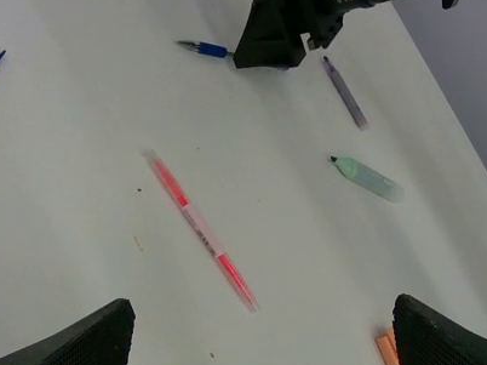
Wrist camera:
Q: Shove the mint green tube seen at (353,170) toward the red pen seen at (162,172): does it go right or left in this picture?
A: left
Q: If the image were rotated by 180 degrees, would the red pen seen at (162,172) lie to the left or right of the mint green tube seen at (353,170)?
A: right
